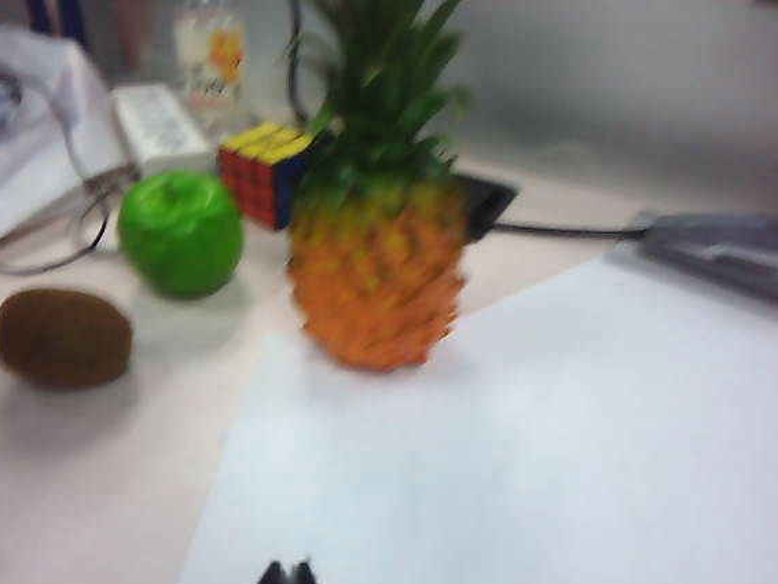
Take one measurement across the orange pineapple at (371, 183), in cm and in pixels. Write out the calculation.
Physical size ≈ 7.8 cm
Edges: (304, 181), (459, 186)
Apparent size = sqrt((459 - 304)^2 + (186 - 181)^2) = 155 px
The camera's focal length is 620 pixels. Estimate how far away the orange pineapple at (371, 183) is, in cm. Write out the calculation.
Distance = focal length * physical size / apparent size = 620 * 7.8 / 155 = 31.2 cm
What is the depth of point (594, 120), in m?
0.533
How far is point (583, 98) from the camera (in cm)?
52.8
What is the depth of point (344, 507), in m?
0.292
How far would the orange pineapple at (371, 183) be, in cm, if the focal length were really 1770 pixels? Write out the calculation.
Distance = focal length * physical size / apparent size = 1770 * 7.8 / 155 = 89.1 cm
